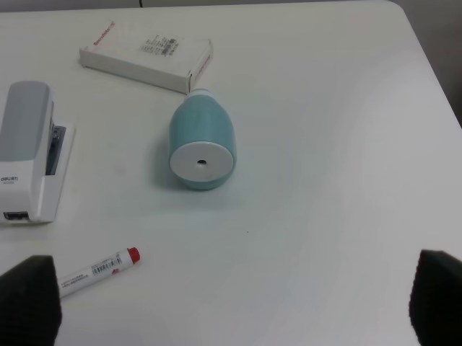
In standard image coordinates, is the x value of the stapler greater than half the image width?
no
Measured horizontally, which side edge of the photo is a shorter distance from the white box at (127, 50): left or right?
left
